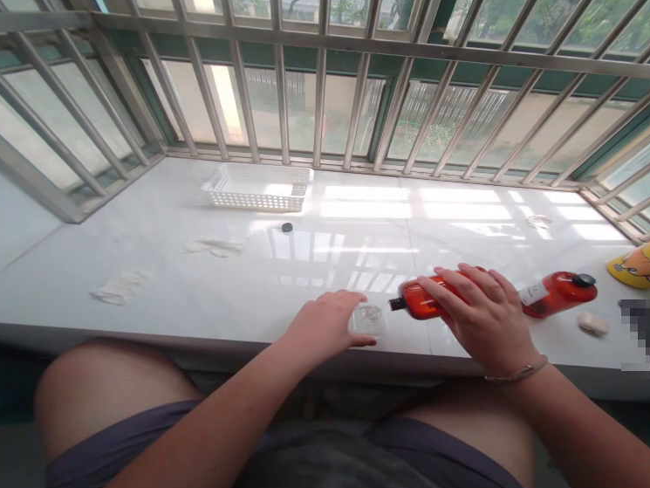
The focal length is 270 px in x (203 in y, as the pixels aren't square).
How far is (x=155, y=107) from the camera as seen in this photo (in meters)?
0.781

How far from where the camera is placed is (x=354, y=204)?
0.745 meters

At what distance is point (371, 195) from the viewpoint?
77.4 centimetres

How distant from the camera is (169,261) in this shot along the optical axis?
58.1cm

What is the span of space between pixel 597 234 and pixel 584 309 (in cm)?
39.5

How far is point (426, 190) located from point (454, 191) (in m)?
0.091

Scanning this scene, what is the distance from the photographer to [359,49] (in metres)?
0.522

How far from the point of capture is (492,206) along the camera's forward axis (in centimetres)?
77.0

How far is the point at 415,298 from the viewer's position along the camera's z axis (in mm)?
398

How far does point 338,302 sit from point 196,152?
807mm

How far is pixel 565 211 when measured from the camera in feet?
2.533

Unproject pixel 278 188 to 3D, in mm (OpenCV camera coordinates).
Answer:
(-133, -217, 774)

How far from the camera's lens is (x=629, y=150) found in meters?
0.714

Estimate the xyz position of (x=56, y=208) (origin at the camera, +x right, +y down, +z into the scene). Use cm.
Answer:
(-57.5, -10.4, 59.8)

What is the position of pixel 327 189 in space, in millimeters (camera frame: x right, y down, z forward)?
(9, -212, 778)

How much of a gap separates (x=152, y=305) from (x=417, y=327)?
48.0 cm

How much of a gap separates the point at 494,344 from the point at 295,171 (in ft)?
2.200

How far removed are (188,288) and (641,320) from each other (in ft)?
2.868
